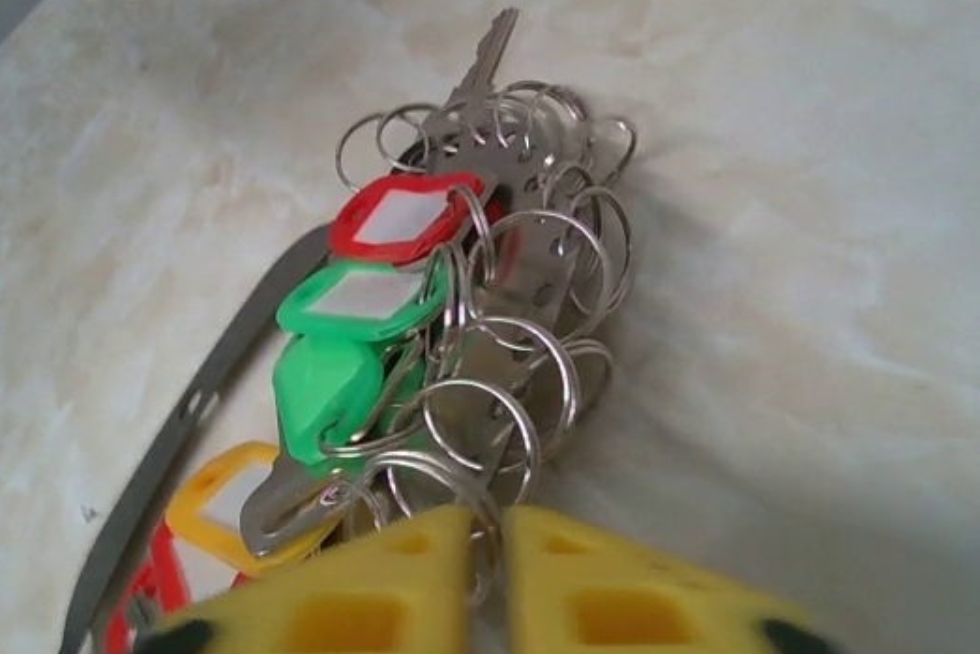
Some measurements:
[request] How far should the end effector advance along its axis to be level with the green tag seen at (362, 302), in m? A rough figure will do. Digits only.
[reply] 0.05
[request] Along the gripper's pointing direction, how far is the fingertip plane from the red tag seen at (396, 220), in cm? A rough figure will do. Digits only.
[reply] 7
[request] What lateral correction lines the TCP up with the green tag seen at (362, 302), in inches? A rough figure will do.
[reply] 1 left
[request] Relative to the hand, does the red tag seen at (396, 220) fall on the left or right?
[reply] left
